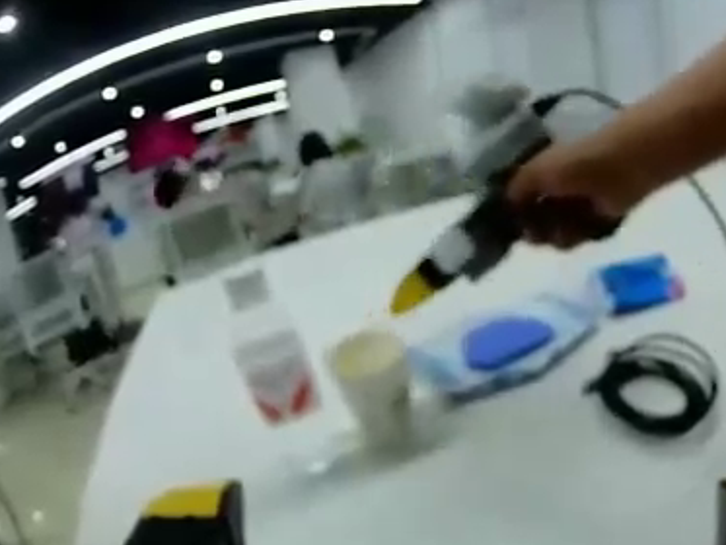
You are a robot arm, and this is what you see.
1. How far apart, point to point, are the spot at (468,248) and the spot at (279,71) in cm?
647.3 cm
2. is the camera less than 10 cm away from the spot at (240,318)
No
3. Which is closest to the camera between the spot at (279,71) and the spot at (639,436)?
The spot at (639,436)
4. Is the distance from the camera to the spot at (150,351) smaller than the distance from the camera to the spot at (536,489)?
No
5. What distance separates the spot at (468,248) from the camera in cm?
28.7 cm
